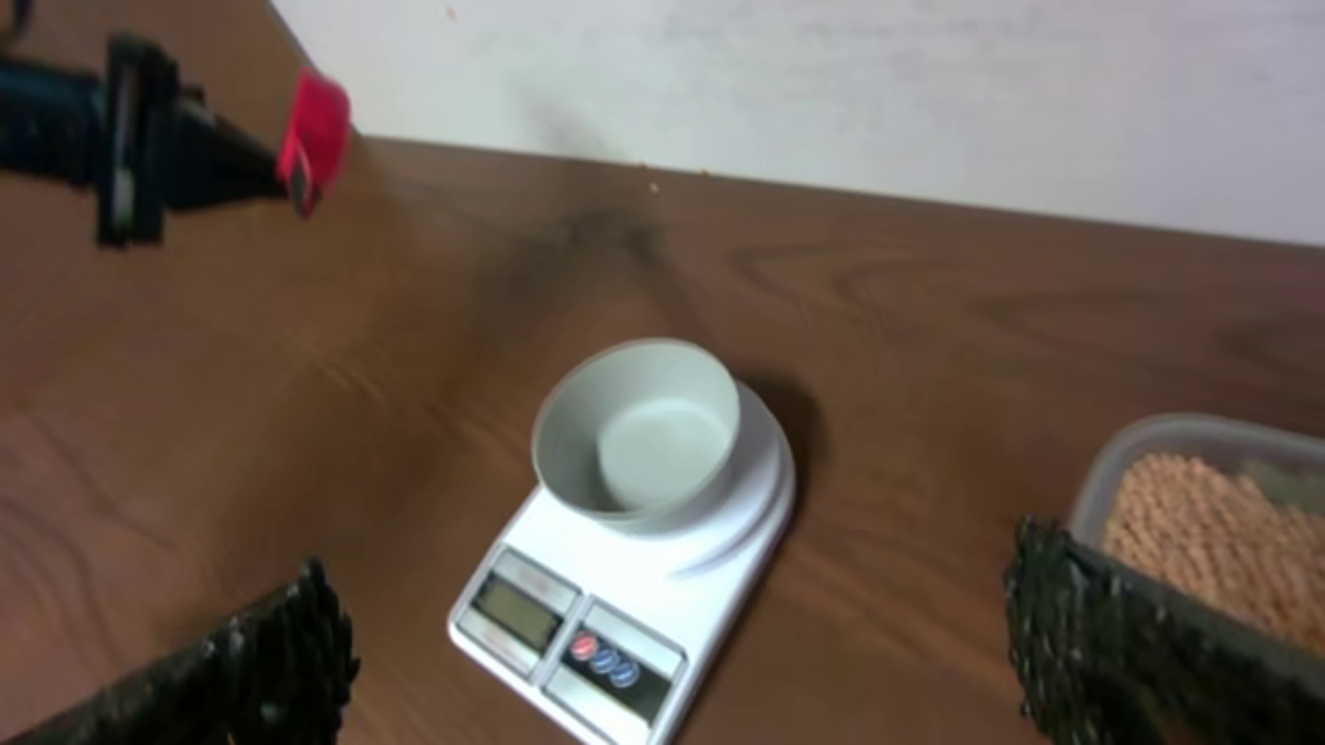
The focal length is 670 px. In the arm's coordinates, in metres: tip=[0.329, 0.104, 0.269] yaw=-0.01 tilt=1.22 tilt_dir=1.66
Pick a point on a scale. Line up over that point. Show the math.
Scale: at (595, 609)
Where the gripper would land: below the image
Error right in the image ≈ -0.104 m
Error up in the image ≈ 0.124 m
Image right, in the arm's axes = (cos(yaw), sin(yaw)) = (cos(-0.01), sin(-0.01)) = (1.000, -0.010)
Image up, in the arm's axes = (-sin(yaw), cos(yaw)) = (0.010, 1.000)
Move = error right · image right + error up · image up = -0.104 · (1.000, -0.010) + 0.124 · (0.010, 1.000) = (-0.103, 0.125) m
Goal = tip + move = (0.329, 0.104) + (-0.103, 0.125) = (0.226, 0.229) m
Distance to move = √((-0.103)² + 0.125²) = 0.162 m
Lined up already (within 0.02 m)? 0.162 ≥ 0.02, so no
